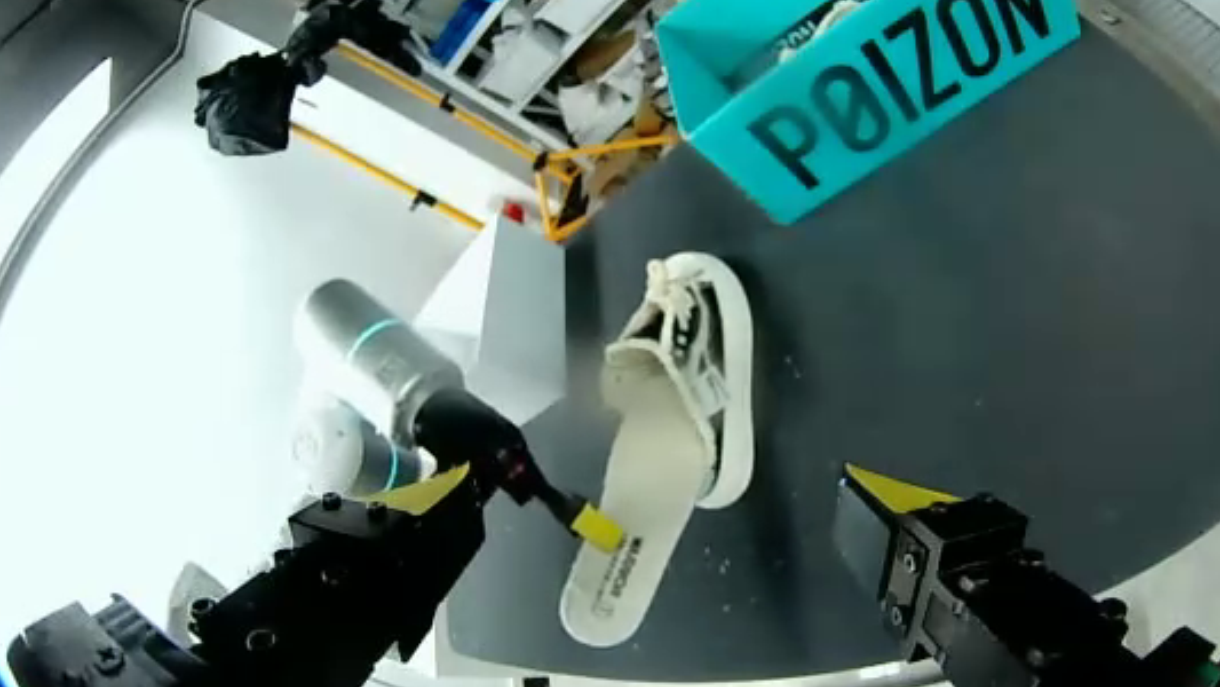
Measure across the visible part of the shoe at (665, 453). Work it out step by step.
True size ≈ 12.2 cm
Opposite edges: (612, 443), (752, 469)
Size in the image = sqrt((752 - 612)^2 + (469 - 443)^2) = 142 px
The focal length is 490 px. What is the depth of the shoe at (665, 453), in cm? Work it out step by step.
Depth = focal length * true size / size in the image = 490 * 12.2 / 142 = 42.1 cm
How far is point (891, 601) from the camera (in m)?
0.08
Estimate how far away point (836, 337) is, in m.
0.39
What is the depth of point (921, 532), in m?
0.07
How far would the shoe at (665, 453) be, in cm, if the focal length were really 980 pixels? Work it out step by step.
Depth = focal length * true size / size in the image = 980 * 12.2 / 142 = 84.2 cm
